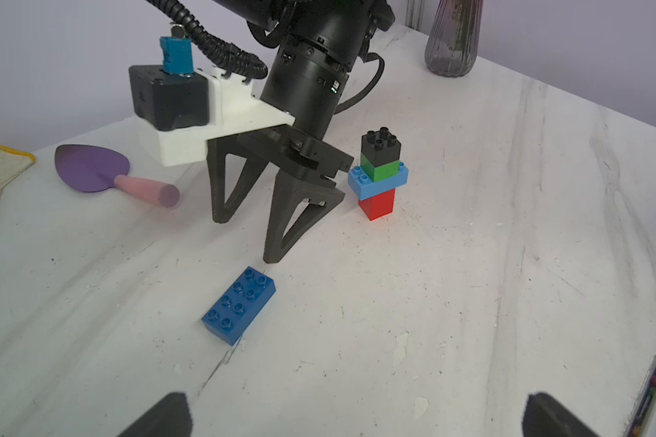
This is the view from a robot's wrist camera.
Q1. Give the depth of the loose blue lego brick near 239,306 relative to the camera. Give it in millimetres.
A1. The range from the camera to the loose blue lego brick near 239,306 is 316 mm.

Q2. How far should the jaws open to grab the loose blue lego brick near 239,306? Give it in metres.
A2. To fit around the loose blue lego brick near 239,306, the fingers should spread 0.036 m.

